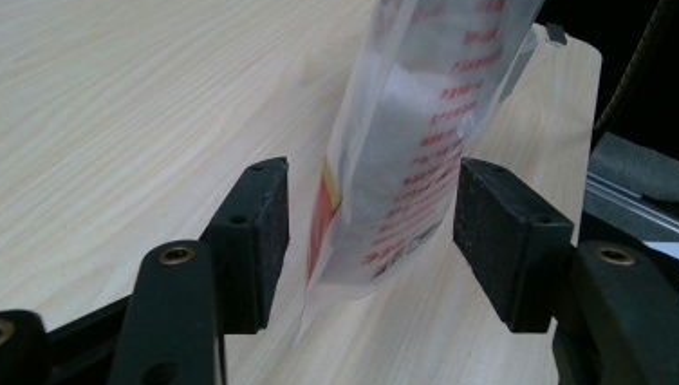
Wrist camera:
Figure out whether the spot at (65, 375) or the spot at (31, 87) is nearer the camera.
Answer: The spot at (65, 375).
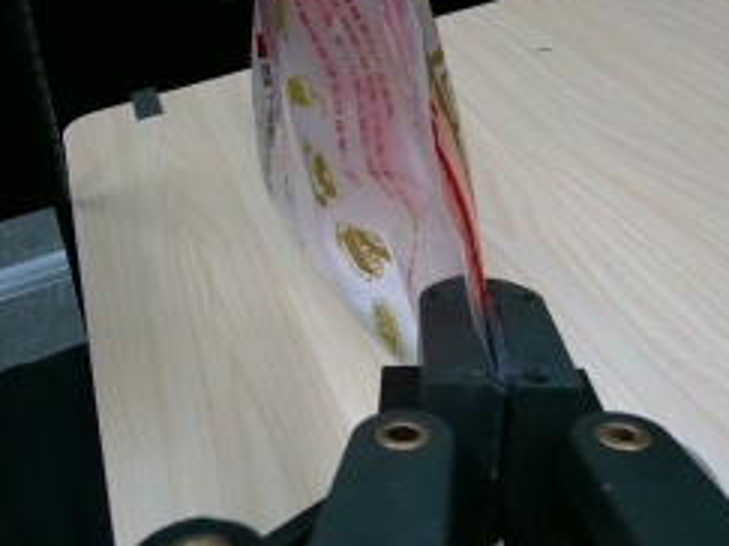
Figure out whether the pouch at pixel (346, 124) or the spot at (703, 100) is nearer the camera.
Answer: The pouch at pixel (346, 124).
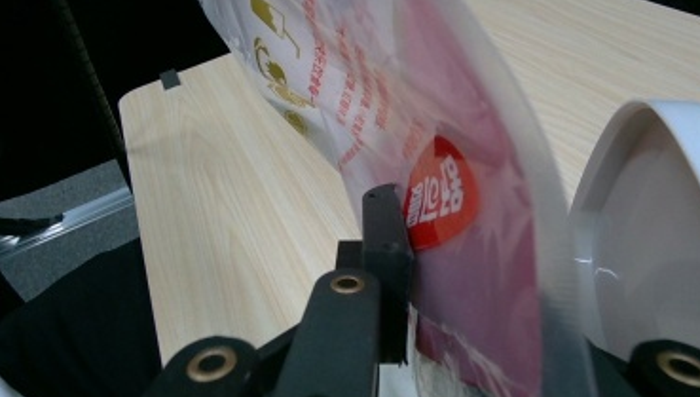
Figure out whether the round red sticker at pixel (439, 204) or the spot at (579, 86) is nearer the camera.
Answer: The round red sticker at pixel (439, 204).
